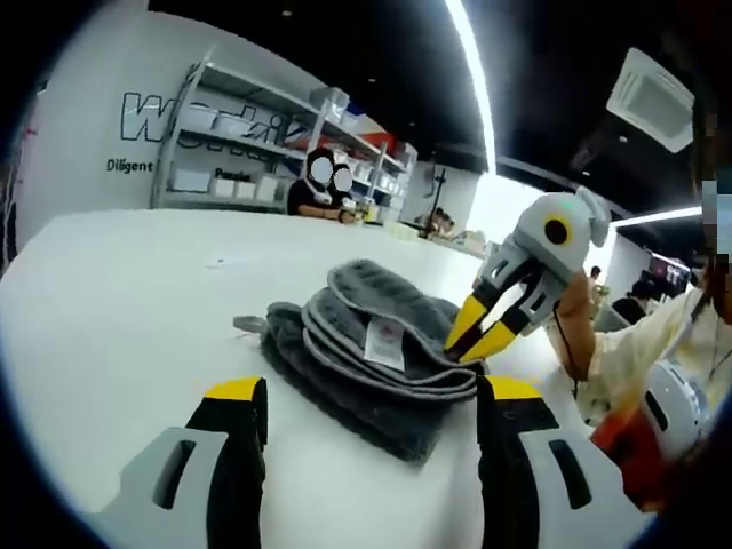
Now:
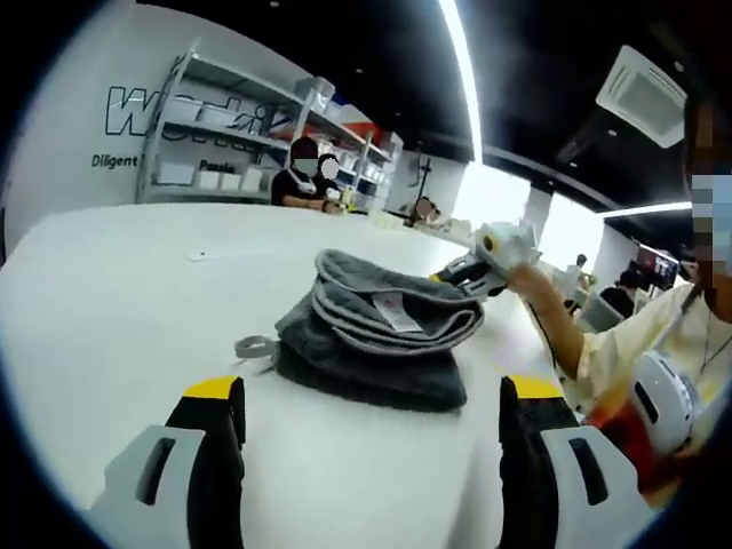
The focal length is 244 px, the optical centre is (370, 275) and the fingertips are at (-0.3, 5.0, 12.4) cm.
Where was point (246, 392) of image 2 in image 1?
[268, 394]
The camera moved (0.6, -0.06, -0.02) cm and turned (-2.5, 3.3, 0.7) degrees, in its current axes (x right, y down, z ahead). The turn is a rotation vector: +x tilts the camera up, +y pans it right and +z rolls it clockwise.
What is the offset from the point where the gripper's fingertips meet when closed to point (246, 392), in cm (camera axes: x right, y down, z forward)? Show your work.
Same point in image 1: (268, 394)
Lens distortion: too large to triangulate
Depth by eye ≈ 14.5 cm
Right of the camera ≈ -9.0 cm
Down from the camera ≈ 8.5 cm
Offset = (right, down, depth) - fingertips = (-9.0, 8.5, 14.5) - (-0.3, 5.0, 12.4) = (-8.7, 3.5, 2.1) cm
Between the fingers? no
